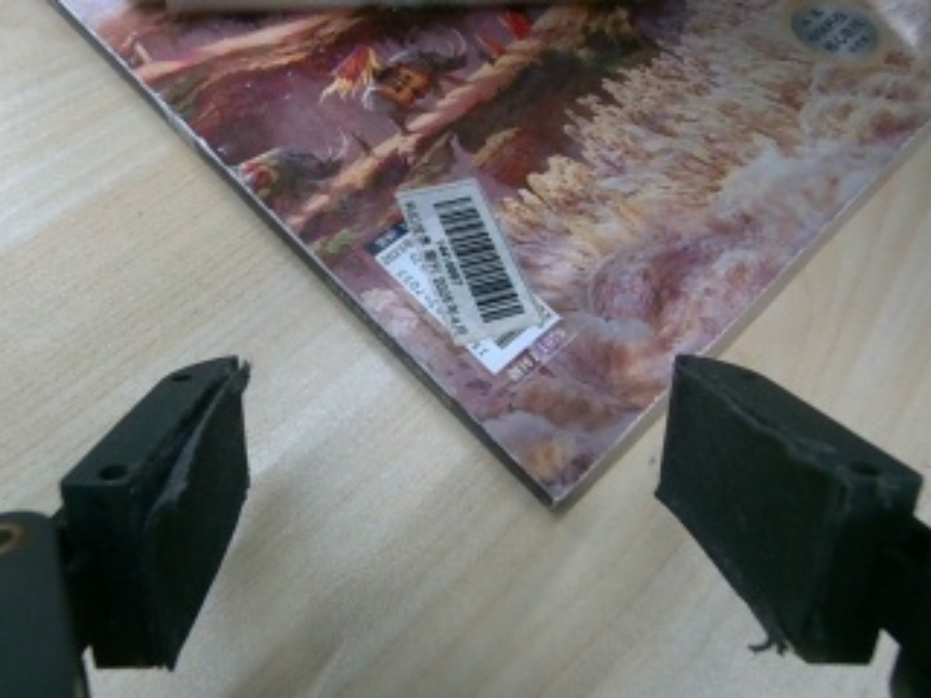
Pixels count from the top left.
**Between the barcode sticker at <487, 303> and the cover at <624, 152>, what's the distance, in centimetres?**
5.7 centimetres.

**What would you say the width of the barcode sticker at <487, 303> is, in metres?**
0.017 metres.

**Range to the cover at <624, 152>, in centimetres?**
15.2 centimetres.

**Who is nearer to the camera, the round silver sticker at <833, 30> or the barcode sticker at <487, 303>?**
The barcode sticker.

